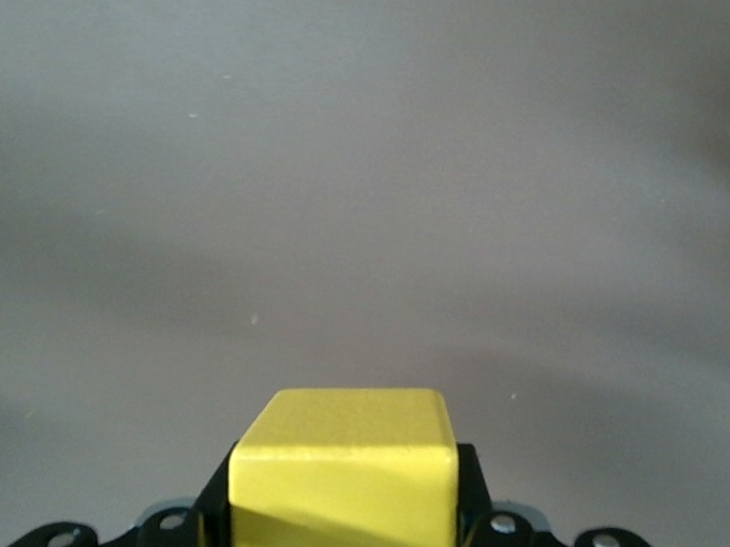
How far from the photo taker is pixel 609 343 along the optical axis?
0.380 metres

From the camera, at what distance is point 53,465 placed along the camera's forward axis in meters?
0.446

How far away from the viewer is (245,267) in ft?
1.297

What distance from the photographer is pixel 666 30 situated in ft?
1.095

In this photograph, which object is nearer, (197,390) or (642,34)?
(642,34)

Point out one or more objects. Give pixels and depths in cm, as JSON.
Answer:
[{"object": "block", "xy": [343, 509], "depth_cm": 13.0}]

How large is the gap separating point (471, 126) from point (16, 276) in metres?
0.335

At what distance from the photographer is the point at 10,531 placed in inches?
18.25

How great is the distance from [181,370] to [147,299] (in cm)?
5.6

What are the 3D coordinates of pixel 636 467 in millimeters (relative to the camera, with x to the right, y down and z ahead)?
(195, 139, 397)

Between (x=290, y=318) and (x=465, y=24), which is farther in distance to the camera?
(x=290, y=318)

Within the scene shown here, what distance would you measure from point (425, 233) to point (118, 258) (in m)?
0.215

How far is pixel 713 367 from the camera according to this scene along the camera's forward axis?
375 mm

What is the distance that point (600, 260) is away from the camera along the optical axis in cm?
36.8

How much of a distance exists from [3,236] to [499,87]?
35.5 cm

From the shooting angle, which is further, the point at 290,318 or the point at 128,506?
the point at 128,506

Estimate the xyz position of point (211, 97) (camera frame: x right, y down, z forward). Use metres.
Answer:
(-0.099, -0.115, 0.373)

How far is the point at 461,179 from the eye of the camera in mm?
367
